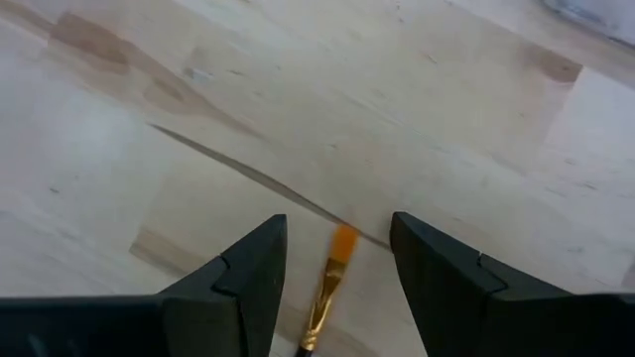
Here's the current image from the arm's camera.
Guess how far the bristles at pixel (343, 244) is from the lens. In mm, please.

About 112 millimeters.

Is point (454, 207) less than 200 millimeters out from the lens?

Yep.

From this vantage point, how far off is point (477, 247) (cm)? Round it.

Looks like 11 centimeters.

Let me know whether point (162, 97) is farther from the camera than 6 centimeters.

Yep.

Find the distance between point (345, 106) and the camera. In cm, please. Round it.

It's roughly 11 centimeters from the lens.

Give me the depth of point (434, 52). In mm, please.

Around 114 millimeters.

